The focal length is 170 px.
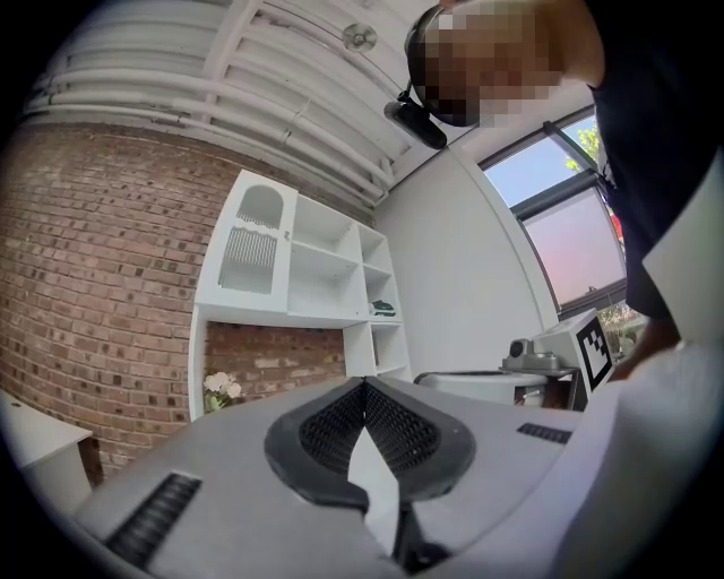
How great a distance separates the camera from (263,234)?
0.622 metres

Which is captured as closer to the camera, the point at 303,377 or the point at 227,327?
the point at 227,327

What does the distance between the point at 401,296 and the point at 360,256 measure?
2.022 feet

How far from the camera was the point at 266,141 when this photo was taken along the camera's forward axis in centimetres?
99.3

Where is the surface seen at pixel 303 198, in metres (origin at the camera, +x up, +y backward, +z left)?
(0.510, -0.869, 0.337)

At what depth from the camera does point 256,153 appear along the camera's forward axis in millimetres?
1060

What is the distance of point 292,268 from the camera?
93.1 centimetres

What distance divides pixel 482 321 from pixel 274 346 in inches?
48.43

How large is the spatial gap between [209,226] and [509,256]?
5.947ft

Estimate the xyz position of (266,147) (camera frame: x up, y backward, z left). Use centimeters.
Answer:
(111.6, -100.7, 76.6)

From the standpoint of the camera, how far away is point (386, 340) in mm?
1119

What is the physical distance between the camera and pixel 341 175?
4.689 feet

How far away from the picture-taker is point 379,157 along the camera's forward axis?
1.628 metres

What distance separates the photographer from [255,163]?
3.550 ft

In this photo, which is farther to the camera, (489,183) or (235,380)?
(489,183)

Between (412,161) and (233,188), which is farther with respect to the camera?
(412,161)

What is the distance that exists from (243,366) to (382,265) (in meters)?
1.071
